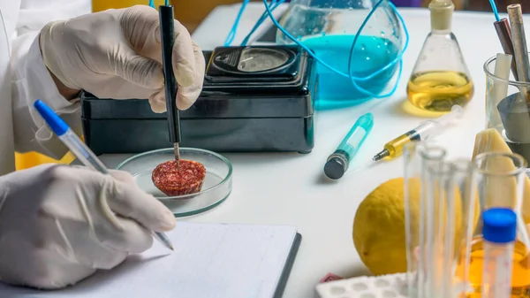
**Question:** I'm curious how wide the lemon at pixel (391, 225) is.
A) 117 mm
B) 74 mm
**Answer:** B)

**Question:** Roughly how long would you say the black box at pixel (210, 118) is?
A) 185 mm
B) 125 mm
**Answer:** A)

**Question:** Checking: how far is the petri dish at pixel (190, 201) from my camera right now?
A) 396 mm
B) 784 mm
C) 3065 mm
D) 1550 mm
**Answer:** B)

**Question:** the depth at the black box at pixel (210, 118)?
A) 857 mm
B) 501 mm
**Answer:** A)

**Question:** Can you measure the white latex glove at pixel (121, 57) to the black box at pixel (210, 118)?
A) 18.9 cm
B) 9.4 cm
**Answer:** B)

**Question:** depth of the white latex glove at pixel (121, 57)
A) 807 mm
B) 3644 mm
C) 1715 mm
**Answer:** A)

